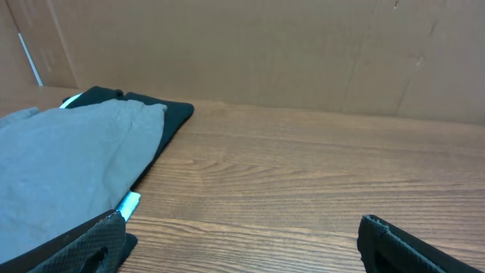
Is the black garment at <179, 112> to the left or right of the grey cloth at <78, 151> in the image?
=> right
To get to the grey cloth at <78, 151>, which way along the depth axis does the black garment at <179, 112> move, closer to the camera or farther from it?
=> closer
